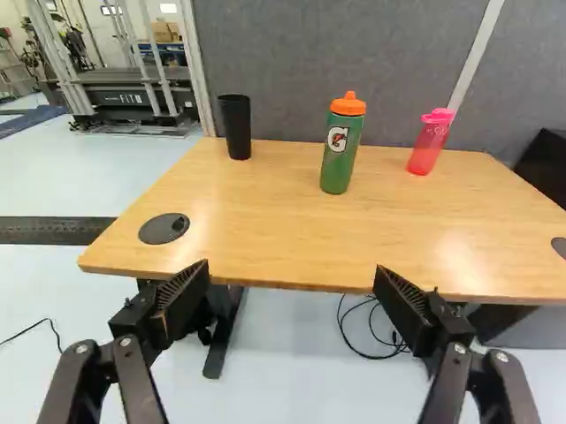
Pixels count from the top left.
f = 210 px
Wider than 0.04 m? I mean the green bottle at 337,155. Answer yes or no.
Yes.
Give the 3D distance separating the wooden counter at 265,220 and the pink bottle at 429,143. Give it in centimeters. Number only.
47.4
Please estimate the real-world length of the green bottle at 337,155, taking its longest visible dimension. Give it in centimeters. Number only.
21.6
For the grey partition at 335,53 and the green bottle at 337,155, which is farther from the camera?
grey partition
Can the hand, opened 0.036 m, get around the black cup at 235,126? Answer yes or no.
No.
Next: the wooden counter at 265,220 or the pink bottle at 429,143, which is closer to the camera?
wooden counter
